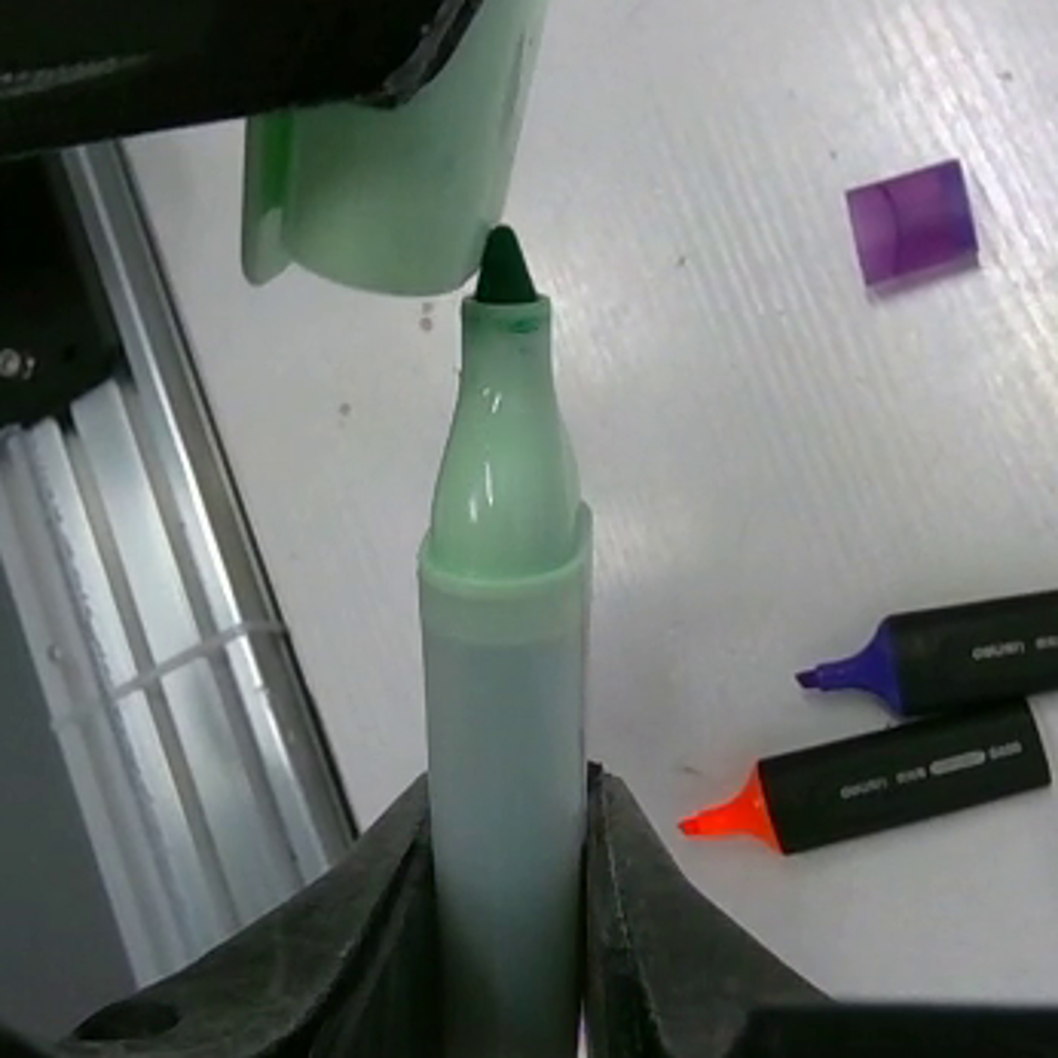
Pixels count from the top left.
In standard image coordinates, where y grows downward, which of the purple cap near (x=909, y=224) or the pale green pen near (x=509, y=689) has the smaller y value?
the purple cap
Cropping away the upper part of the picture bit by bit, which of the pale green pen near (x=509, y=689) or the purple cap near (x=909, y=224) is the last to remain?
the pale green pen
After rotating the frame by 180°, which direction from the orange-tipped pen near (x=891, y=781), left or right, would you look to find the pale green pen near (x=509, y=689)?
right
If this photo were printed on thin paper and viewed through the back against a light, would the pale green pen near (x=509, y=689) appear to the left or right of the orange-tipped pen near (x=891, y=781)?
right
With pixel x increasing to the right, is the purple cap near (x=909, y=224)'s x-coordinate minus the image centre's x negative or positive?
positive
